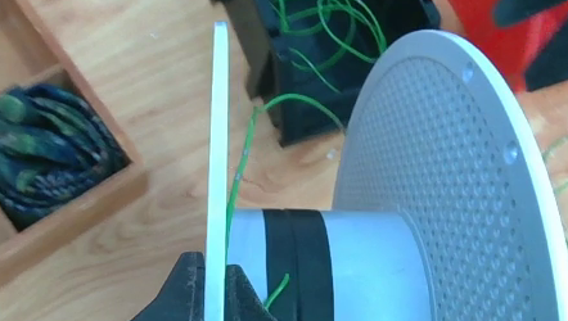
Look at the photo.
deeper of pixel (158, 134) and pixel (360, 143):
Pixel (158, 134).
nearer to lens (pixel (127, 147) / pixel (383, 170)):
Pixel (383, 170).
camera-to-pixel (468, 242) distance:
13.6 cm.
pixel (485, 63) distance from viewpoint:
14.0 cm.
pixel (441, 168) depth (from camera):
15.5 cm.
